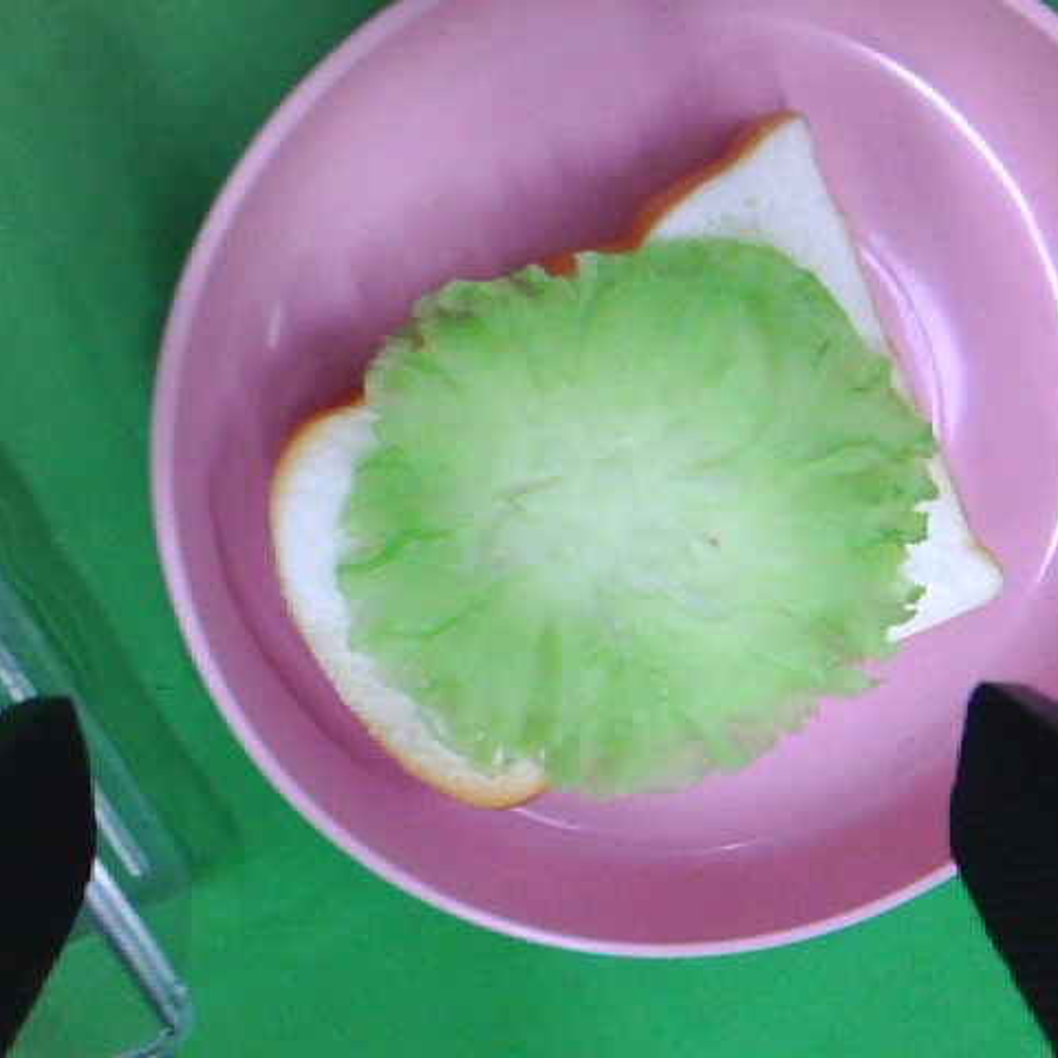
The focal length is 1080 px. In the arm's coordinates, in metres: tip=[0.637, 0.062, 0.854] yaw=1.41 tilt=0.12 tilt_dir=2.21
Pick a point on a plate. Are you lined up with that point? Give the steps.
Plate: pixel (479, 137)
Going straight down, the gripper lands at: (473, 511)
Error right in the picture ≈ 0.001 m
Error up in the picture ≈ 0.069 m
Picture right, in the arm's axes = (cos(yaw), sin(yaw)) = (cos(1.41), sin(1.41)) = (0.160, 0.987)
Picture up, in the arm's axes = (-sin(yaw), cos(yaw)) = (-0.987, 0.160)
Move = error right × picture right + error up × picture up = 0.001 × (0.160, 0.987) + 0.069 × (-0.987, 0.160) = (-0.068, 0.012) m
New position = tip + move = (0.637, 0.062) + (-0.068, 0.012) = (0.569, 0.074) m
Distance to move = √((-0.068)² + 0.012²) = 0.069 m
Lined up (within 0.02 m)? 0.069 ≥ 0.02, so no
